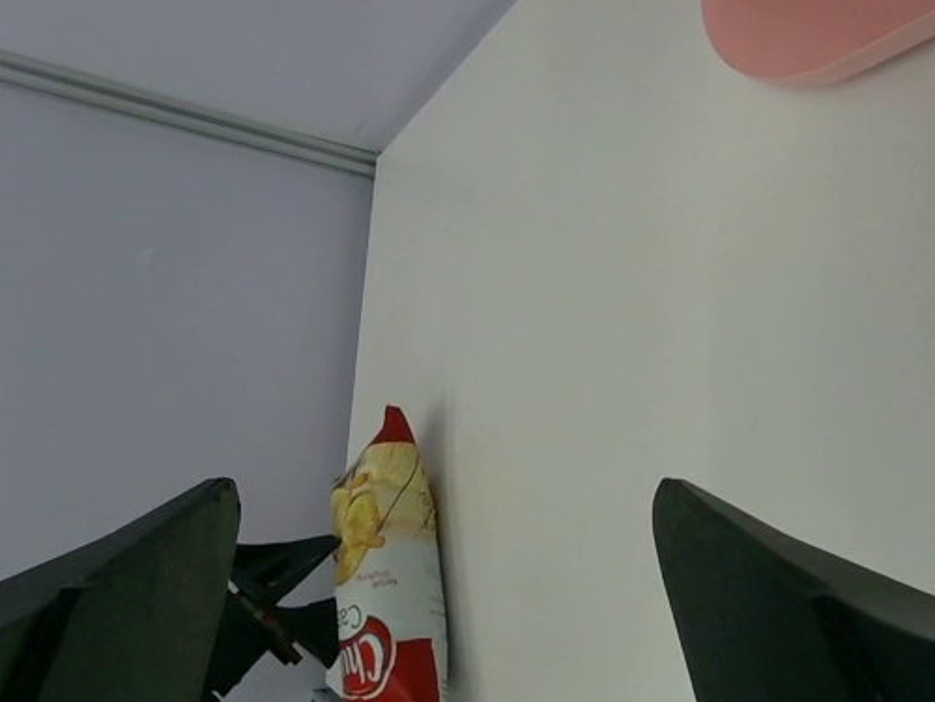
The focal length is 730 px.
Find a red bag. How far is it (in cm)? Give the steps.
Position in the image: (384, 515)
Endpoints: (337, 574), (438, 570)
Apparent size = √((438 − 337)² + (574 − 570)²) = 101 px
Real size ≈ 9.0 cm
Depth = focal length × real size ÷ apparent size = 730 × 9.0 ÷ 101 = 65.0 cm
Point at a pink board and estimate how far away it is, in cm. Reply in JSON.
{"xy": [821, 8], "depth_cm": 32.2}
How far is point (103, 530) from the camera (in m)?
0.868
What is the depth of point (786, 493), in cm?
33.7
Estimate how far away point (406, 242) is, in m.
0.860
